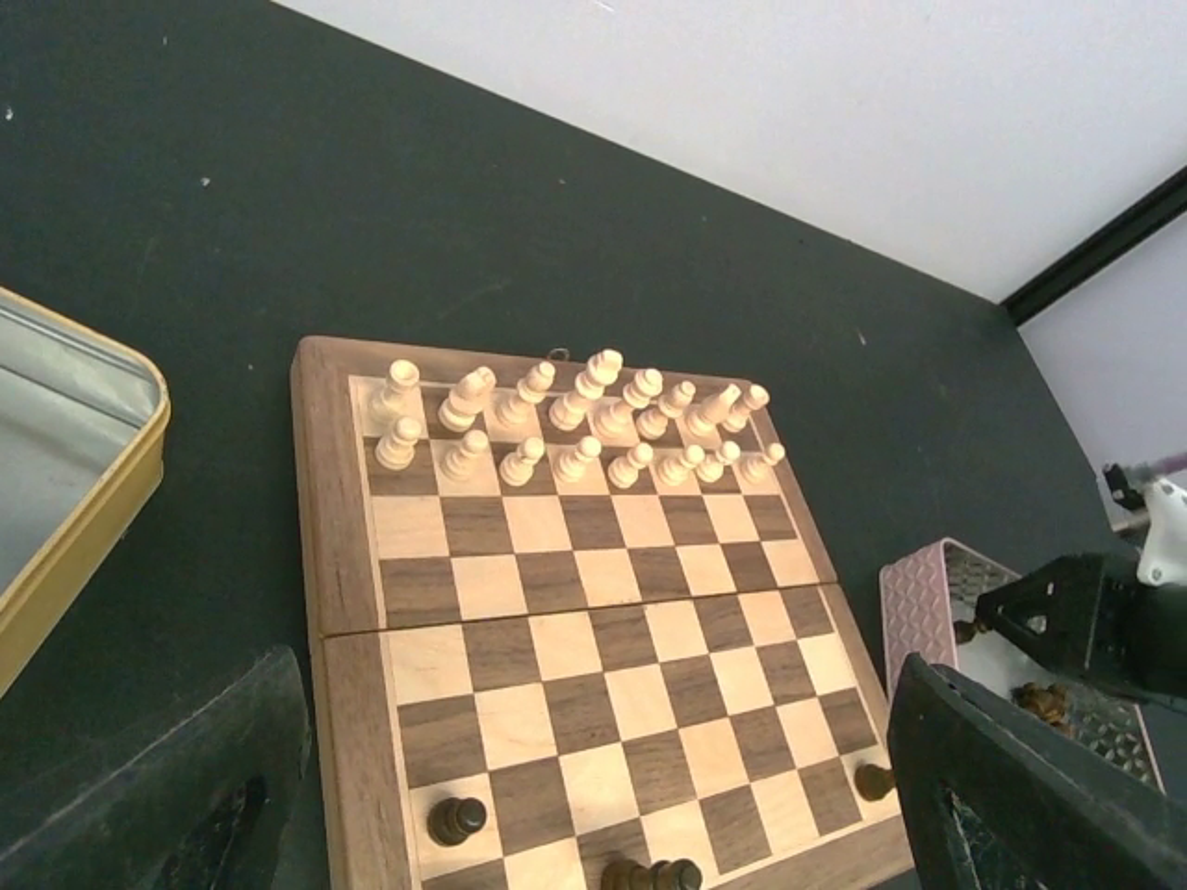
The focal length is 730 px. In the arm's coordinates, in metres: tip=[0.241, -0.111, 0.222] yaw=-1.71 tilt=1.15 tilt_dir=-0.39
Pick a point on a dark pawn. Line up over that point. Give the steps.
Dark pawn: at (455, 816)
Spot straight below the gripper: (295, 872)
Error right in the picture ≈ 0.039 m
Error up in the picture ≈ 0.015 m
Picture right, in the arm's axes = (cos(yaw), sin(yaw)) = (cos(-1.71), sin(-1.71)) = (-0.139, -0.990)
Picture up, in the arm's axes = (-sin(yaw), cos(yaw)) = (0.990, -0.139)
Move = error right × picture right + error up × picture up = 0.039 × (-0.139, -0.990) + 0.015 × (0.990, -0.139) = (0.009, -0.041) m
Goal = tip + move = (0.241, -0.111) + (0.009, -0.041) = (0.250, -0.152) m
Length of the move = √(0.009² + (-0.041)²) = 0.042 m
Lined up to begin with (within 0.02 m)? 0.042 ≥ 0.02, so no
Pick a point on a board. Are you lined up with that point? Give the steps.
Board: at (633, 668)
Spot straight below the gripper: (295, 872)
Error right in the picture ≈ 0.121 m
Error up in the picture ≈ 0.087 m
Picture right, in the arm's axes = (cos(yaw), sin(yaw)) = (cos(-1.71), sin(-1.71)) = (-0.139, -0.990)
Picture up, in the arm's axes = (-sin(yaw), cos(yaw)) = (0.990, -0.139)
Move = error right × picture right + error up × picture up = 0.121 × (-0.139, -0.990) + 0.087 × (0.990, -0.139) = (0.069, -0.132) m
Goal = tip + move = (0.241, -0.111) + (0.069, -0.132) = (0.310, -0.243) m
Length of the move = √(0.069² + (-0.132)²) = 0.149 m
Lined up (within 0.02 m)? 0.149 ≥ 0.02, so no
